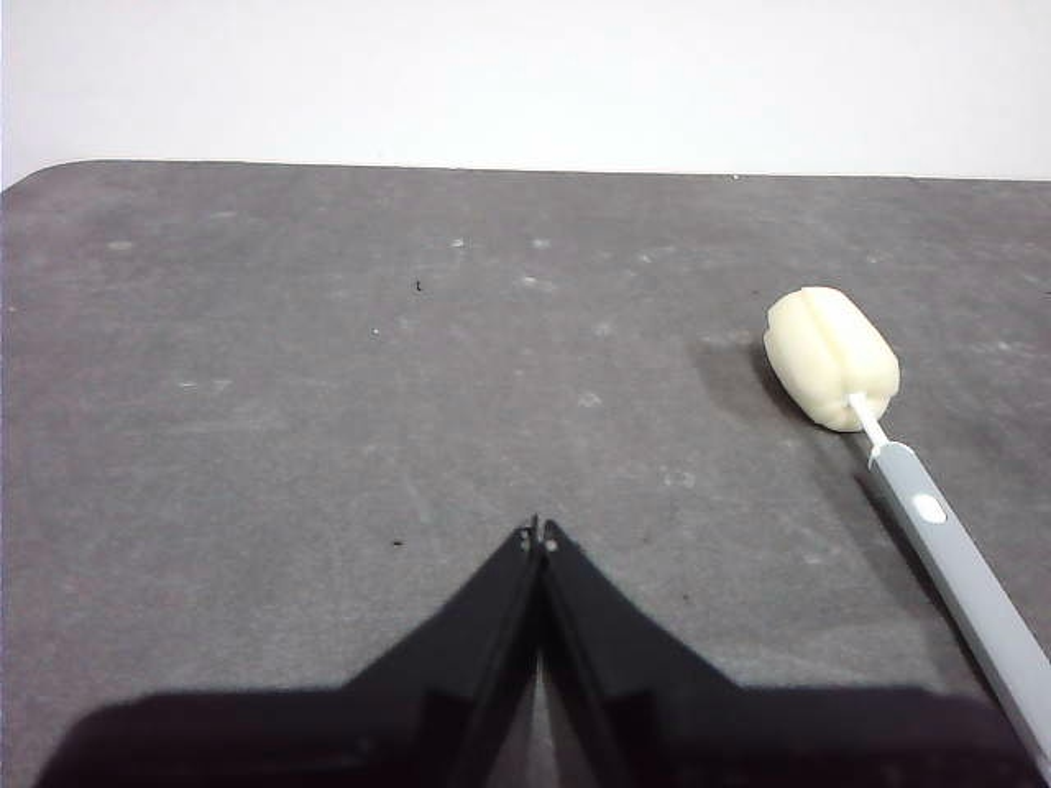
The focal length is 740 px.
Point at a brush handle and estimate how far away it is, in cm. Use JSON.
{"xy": [1012, 660], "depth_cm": 24.8}
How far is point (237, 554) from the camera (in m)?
0.287
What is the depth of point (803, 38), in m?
0.697
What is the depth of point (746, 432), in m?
0.378
